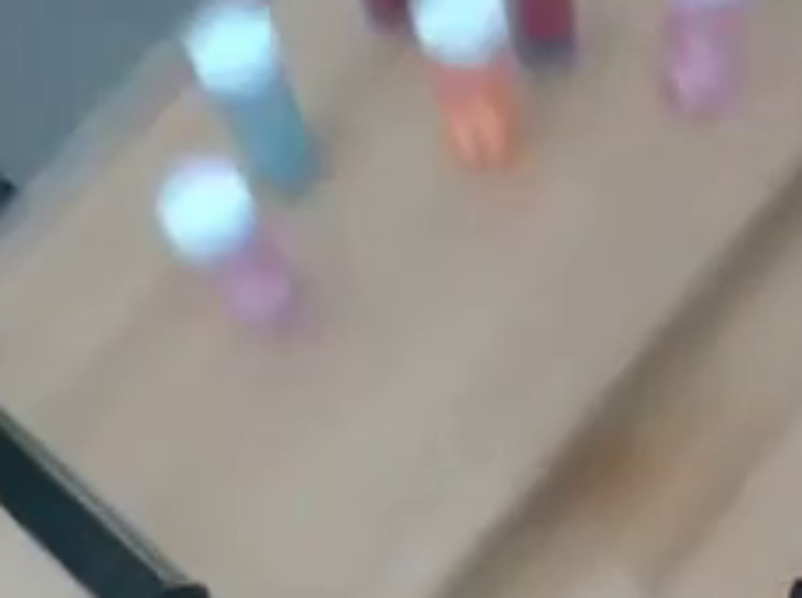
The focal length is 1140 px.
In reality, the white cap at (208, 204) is 2.7cm wide.
